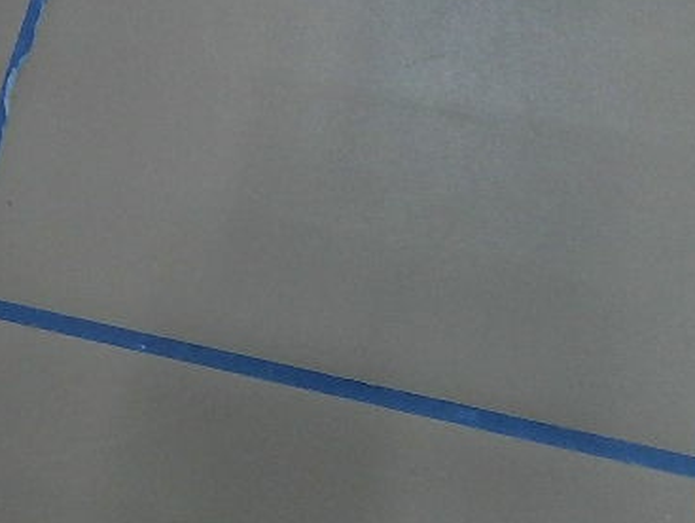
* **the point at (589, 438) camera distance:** 17.1 inches
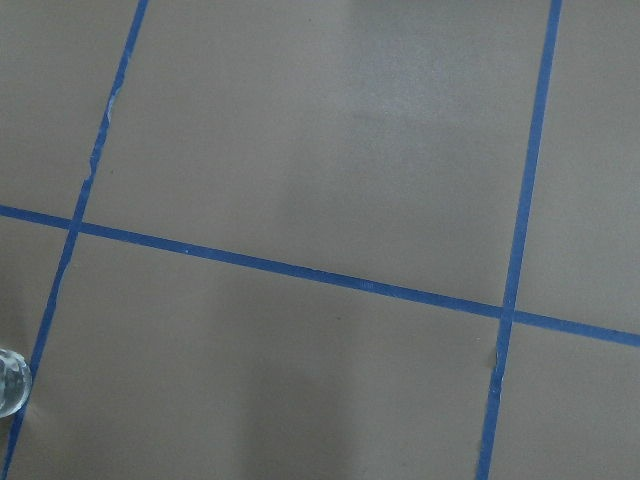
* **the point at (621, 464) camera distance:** 14.6 inches
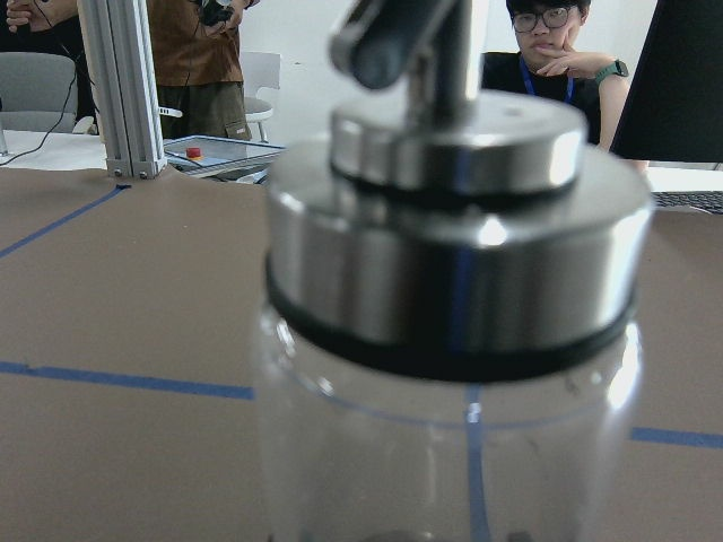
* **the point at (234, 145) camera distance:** 46.2 inches
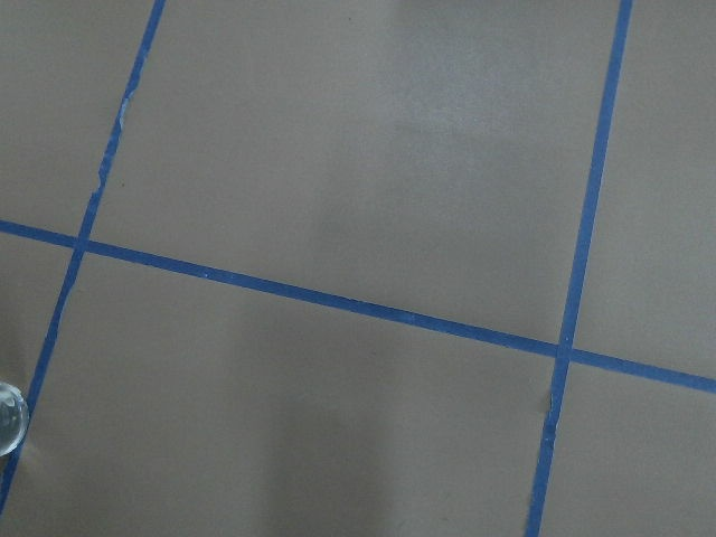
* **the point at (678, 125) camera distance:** 16.4 inches
